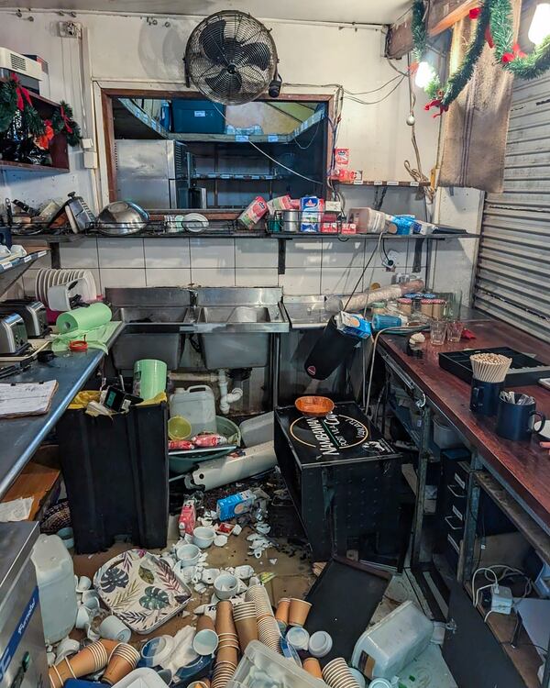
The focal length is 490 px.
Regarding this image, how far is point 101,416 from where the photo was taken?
6.60ft

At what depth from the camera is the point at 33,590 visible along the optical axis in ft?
3.99

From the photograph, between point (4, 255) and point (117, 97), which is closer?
point (4, 255)

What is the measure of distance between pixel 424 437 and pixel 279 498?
907 mm

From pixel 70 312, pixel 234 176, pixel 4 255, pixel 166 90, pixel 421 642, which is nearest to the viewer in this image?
pixel 421 642

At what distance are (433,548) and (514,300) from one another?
147cm

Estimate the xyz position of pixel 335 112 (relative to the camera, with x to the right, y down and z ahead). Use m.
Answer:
(0.37, -1.42, 2.98)

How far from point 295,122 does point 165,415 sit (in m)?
4.25

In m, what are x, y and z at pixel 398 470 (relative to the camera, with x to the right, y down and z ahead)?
(0.51, 0.52, 2.02)

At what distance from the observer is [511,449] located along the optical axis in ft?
4.59

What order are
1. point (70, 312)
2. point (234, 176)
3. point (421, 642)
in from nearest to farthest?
point (421, 642) → point (70, 312) → point (234, 176)

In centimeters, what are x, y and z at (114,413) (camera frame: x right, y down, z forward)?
(-68, 29, 204)

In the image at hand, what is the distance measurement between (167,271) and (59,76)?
4.08 feet

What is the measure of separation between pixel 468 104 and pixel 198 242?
1.68 meters

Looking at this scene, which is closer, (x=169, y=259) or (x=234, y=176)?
(x=169, y=259)

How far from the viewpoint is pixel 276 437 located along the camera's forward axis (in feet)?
8.41

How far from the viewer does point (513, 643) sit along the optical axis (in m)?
1.33

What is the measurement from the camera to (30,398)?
1656 mm

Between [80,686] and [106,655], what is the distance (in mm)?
156

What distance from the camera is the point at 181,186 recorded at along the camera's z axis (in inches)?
162

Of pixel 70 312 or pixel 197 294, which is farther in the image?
pixel 197 294

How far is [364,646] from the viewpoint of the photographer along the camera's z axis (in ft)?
5.18

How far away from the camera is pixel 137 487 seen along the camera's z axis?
2.12m
